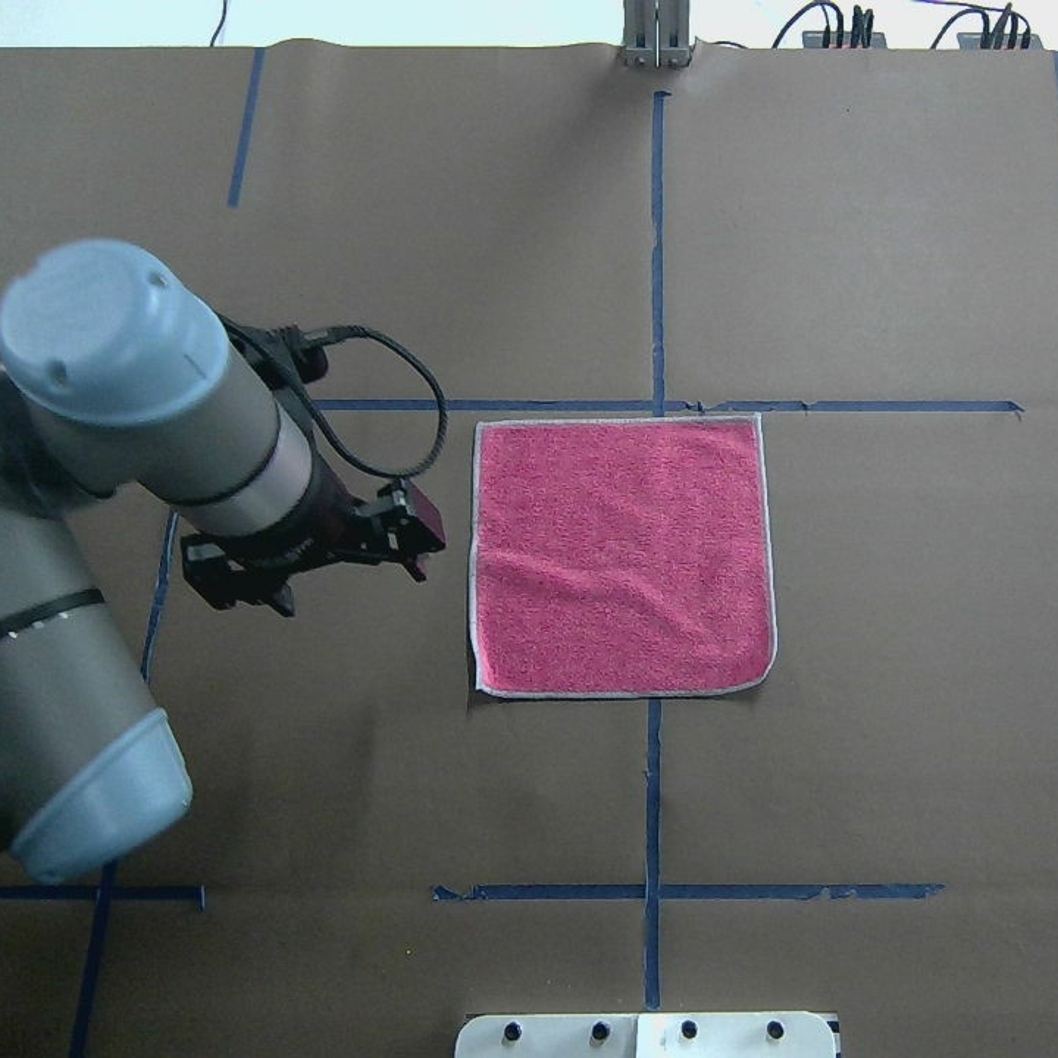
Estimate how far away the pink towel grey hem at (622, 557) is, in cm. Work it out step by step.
Real span ≈ 24.7 cm
Endpoints: (471, 560), (772, 554)
Span in the image = √((772 − 471)² + (560 − 554)²) = 301 px
Focal length ≈ 1030 px
Depth = focal length × real span ÷ span in the image = 1030 × 24.7 ÷ 301 = 84.5 cm
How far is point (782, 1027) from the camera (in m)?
0.709
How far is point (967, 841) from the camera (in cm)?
76.9
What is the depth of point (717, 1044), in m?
0.708
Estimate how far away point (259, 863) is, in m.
0.761
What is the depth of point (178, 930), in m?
0.739
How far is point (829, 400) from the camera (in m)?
0.899
